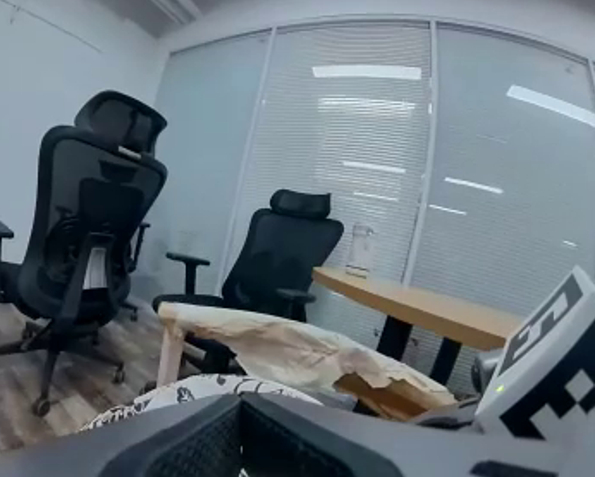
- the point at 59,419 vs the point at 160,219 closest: the point at 59,419
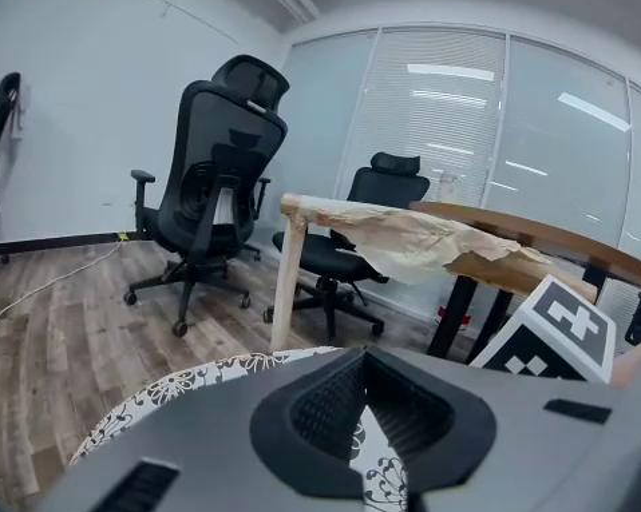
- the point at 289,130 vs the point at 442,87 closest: the point at 442,87
